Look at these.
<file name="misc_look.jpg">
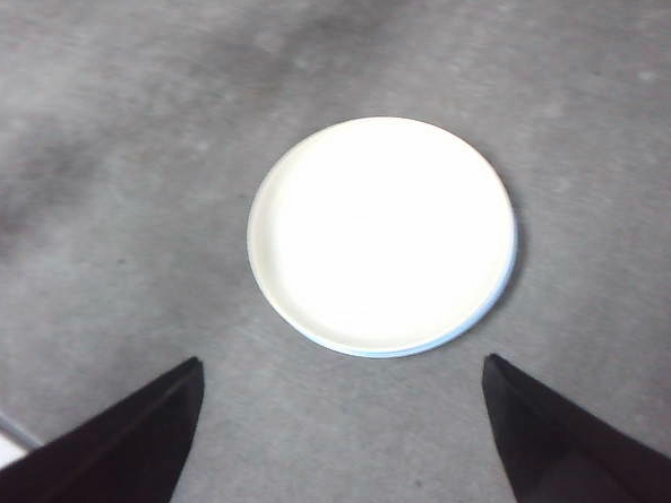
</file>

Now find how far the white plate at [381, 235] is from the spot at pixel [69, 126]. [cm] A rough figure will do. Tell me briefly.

37 cm

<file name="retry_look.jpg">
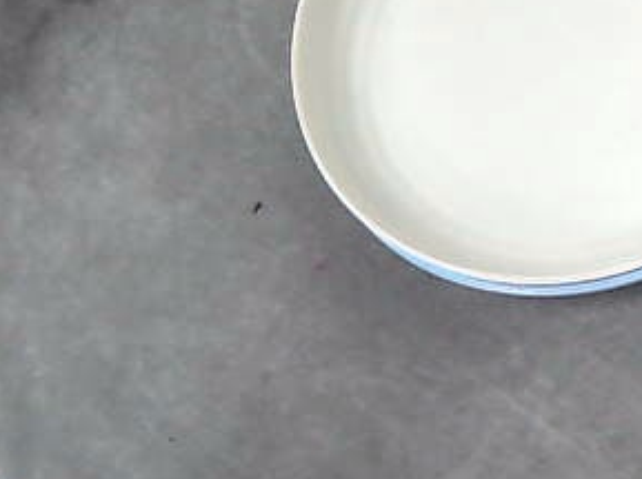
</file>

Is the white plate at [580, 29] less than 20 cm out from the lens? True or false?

False

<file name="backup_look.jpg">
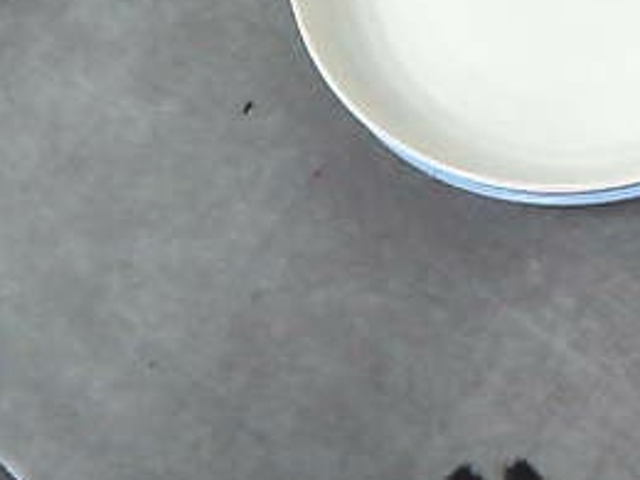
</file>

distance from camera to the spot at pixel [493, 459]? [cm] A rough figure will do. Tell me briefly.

Its depth is about 33 cm.

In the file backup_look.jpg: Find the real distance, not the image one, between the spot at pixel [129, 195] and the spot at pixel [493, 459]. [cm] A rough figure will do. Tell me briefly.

About 18 cm, straight-line.

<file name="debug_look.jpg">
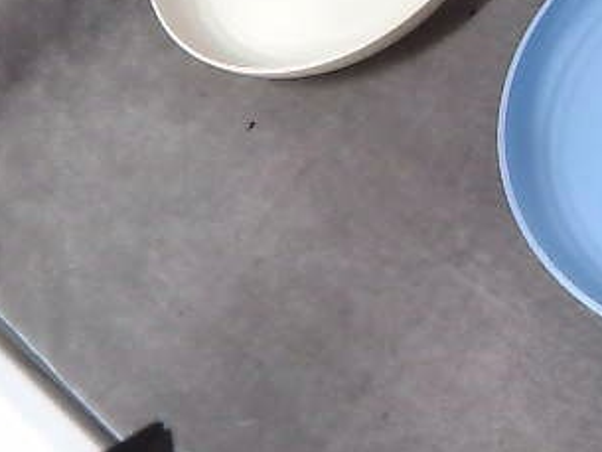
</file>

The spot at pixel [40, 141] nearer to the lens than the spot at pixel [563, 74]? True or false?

False

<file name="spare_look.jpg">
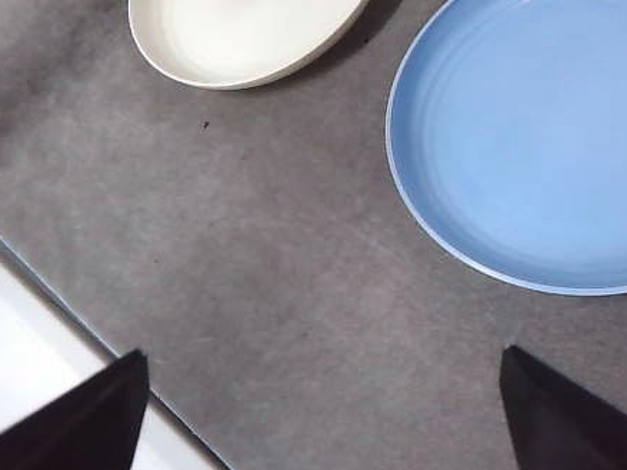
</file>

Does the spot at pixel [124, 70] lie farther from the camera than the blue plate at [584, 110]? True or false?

True

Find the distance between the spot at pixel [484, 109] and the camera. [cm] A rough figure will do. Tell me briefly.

It's roughly 36 cm from the lens.

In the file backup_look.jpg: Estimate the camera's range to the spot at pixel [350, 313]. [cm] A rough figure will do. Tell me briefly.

Estimated at 37 cm.

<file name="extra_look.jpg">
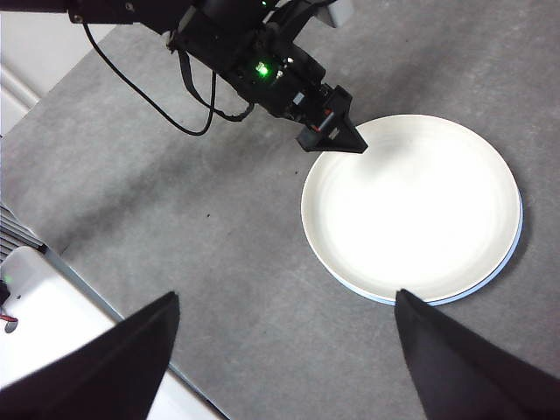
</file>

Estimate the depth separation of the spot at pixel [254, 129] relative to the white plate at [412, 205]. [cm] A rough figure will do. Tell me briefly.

The spot at pixel [254, 129] sits 12 cm further back.

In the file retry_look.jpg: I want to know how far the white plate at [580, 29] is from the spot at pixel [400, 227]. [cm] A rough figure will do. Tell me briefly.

It comes to 10 cm.

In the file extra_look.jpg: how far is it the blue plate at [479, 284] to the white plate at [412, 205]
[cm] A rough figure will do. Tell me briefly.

My estimate is 10 cm.

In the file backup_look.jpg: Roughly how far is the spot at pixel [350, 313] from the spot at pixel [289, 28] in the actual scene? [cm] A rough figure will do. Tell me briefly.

It comes to 12 cm.

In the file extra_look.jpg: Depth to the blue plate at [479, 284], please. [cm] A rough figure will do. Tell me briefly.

About 34 cm from the camera.

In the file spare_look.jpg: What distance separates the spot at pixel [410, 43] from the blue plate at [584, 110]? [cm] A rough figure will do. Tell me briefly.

About 11 cm, straight-line.

